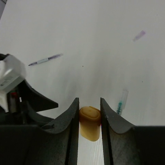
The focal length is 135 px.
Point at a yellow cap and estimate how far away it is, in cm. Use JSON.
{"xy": [90, 126], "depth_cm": 12.1}
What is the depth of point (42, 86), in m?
0.432
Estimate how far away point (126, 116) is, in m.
0.301
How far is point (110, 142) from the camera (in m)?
0.068
